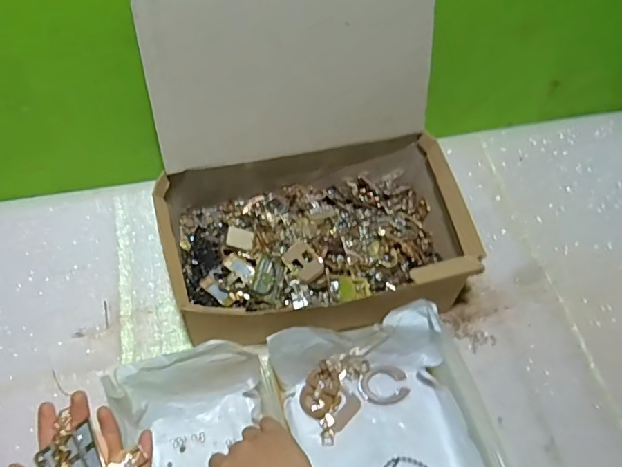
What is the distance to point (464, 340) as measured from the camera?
2.020 ft

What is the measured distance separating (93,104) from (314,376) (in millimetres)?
405

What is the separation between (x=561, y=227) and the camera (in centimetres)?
70.4

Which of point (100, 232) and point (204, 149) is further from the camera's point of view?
point (100, 232)

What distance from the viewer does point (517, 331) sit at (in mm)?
623

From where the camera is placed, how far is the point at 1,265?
24.69 inches

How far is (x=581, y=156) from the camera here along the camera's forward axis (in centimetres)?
76.4

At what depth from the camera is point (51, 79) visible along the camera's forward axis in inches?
21.69

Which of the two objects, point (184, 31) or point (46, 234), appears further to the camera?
point (46, 234)

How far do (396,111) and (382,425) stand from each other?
0.355 meters

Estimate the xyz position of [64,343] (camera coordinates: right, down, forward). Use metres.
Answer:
(-0.295, 0.131, 0.579)

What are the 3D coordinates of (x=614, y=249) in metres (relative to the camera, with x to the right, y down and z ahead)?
(0.367, 0.022, 0.680)

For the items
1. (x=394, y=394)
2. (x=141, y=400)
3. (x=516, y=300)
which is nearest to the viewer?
(x=141, y=400)

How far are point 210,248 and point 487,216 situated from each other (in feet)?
1.175

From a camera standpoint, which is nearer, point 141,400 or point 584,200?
point 141,400

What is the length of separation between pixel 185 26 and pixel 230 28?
4.7 centimetres

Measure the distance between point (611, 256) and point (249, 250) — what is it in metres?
0.442

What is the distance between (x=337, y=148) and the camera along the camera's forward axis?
641 millimetres

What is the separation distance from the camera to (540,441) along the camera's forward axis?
0.558 metres

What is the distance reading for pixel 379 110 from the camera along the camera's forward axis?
62.1cm

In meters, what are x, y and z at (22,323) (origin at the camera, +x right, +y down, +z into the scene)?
(-0.353, 0.110, 0.588)

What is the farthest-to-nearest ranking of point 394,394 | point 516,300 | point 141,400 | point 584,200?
point 584,200
point 516,300
point 394,394
point 141,400

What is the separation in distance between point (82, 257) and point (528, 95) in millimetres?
642
